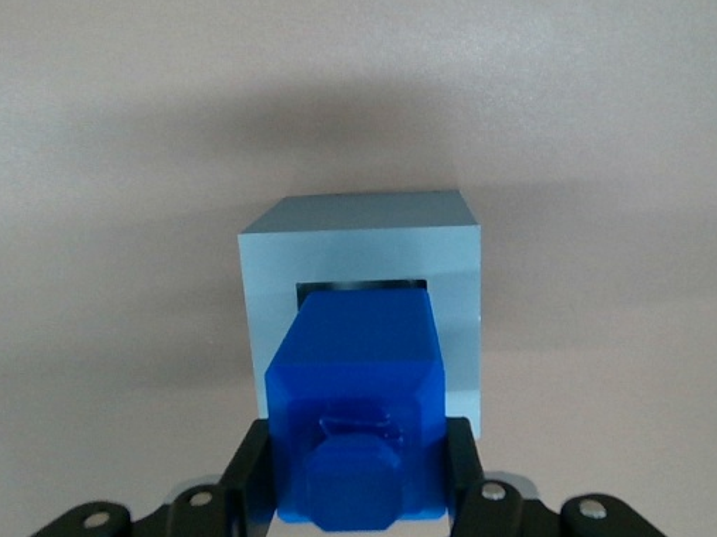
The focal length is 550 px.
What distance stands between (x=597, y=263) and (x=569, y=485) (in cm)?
13.5

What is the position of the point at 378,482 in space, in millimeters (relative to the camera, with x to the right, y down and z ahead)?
(5, 51, 132)

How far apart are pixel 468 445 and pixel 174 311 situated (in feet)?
0.703

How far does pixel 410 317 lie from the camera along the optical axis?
0.175 metres

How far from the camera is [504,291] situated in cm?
28.1

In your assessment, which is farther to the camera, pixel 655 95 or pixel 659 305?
pixel 659 305

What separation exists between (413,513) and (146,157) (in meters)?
0.216

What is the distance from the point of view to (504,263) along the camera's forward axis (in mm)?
277

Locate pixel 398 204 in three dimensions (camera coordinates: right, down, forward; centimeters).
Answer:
(1.8, -2.9, 24.4)

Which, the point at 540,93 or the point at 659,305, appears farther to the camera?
the point at 659,305

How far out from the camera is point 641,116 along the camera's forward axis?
0.817 ft

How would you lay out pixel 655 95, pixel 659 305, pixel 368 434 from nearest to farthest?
pixel 368 434 < pixel 655 95 < pixel 659 305

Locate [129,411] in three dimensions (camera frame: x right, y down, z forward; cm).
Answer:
(-13.0, 8.1, 32.3)

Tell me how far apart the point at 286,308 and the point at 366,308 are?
41 mm

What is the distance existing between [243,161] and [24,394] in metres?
0.189

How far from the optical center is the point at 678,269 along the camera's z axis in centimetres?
26.9

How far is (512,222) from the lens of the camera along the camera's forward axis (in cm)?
27.0

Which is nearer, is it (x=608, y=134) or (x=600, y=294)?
(x=608, y=134)

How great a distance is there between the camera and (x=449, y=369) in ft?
0.687

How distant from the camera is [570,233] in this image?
269 mm

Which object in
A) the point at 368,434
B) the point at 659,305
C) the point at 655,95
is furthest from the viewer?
the point at 659,305

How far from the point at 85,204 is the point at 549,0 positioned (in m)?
0.250

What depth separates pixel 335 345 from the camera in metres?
0.158
